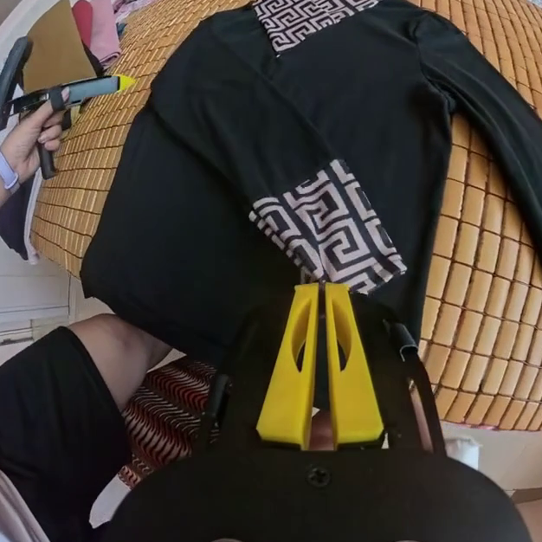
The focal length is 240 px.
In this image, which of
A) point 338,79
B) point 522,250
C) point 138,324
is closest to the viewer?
point 522,250

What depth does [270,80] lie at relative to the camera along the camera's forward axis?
0.810 ft

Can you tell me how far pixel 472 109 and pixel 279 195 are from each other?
218mm

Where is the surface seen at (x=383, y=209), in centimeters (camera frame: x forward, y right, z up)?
(19.8, 9.9, 5.6)

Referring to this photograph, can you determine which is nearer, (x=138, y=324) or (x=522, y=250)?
(x=522, y=250)

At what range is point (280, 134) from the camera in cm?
23.7

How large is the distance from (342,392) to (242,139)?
10.47 inches

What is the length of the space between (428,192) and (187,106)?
1.049 feet

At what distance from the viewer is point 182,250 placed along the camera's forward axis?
0.272 meters

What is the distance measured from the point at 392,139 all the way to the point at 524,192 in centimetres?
14.3

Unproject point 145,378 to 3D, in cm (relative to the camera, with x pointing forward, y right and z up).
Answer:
(47.4, -28.4, -22.6)

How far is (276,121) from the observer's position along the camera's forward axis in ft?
0.784

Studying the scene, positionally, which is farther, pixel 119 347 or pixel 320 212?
pixel 119 347

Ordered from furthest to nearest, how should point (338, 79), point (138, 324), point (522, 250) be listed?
1. point (138, 324)
2. point (338, 79)
3. point (522, 250)

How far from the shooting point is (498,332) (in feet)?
0.519

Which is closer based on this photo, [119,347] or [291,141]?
[291,141]

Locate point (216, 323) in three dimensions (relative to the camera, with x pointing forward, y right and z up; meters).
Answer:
(0.255, -0.059, -0.055)

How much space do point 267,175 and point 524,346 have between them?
31.8 centimetres

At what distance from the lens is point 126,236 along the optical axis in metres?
0.309

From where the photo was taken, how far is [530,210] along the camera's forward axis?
0.139 metres

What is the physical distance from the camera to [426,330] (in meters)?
0.185

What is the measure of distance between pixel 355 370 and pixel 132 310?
1.035ft

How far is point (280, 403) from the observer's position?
0.209ft
